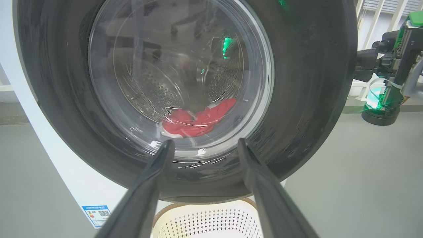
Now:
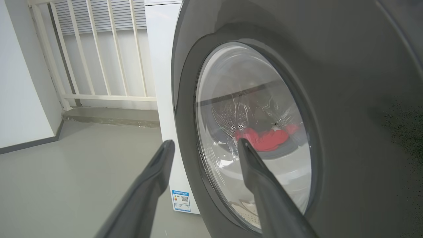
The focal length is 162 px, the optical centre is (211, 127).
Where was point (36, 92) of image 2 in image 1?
out of view
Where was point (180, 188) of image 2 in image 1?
[93, 202]
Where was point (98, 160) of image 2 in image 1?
out of view
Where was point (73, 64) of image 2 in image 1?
out of view
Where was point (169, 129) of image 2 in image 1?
[46, 123]
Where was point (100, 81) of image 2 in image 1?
out of view
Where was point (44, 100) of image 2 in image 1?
out of view
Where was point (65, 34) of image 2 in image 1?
out of view
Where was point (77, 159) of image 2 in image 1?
out of view
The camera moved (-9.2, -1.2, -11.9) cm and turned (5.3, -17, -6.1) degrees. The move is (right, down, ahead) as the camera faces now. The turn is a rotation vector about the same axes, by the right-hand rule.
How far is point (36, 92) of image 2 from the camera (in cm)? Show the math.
Match in image 1: out of view, so can't triangulate
Depth ≈ 112.8 cm
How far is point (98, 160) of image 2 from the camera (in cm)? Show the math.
Match in image 1: out of view, so can't triangulate
Depth ≈ 104.8 cm
